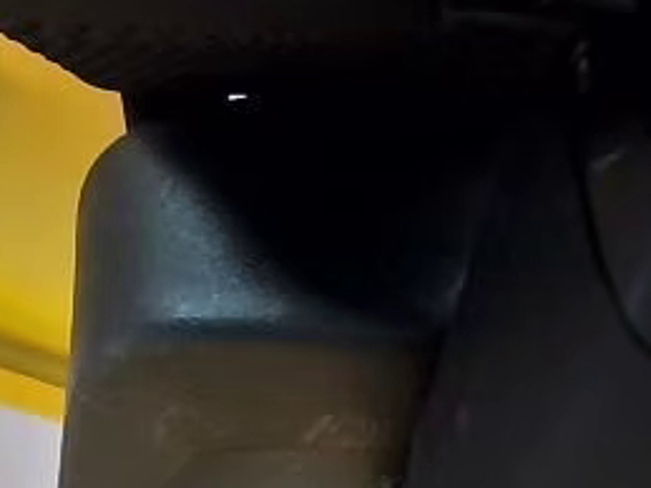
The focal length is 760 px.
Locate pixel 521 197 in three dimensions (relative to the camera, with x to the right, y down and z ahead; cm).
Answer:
(1.7, -0.4, 6.5)

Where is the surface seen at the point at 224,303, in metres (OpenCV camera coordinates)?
(-0.010, 0.006, 0.076)

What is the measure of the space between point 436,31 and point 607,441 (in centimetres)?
3.5

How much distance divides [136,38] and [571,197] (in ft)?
0.130

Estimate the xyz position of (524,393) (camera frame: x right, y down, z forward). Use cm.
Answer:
(1.7, 1.3, 6.5)

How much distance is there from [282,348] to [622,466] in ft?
0.109

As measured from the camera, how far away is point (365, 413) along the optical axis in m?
0.082

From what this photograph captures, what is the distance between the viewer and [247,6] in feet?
0.187

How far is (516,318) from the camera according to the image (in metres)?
0.065

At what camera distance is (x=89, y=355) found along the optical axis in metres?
0.082

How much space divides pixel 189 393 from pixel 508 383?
0.033m

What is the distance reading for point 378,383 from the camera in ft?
0.261

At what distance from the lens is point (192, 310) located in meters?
0.076

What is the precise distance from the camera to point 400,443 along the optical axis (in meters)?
0.085

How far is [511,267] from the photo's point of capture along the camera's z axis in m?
0.066

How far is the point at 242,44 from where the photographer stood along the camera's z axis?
0.216ft
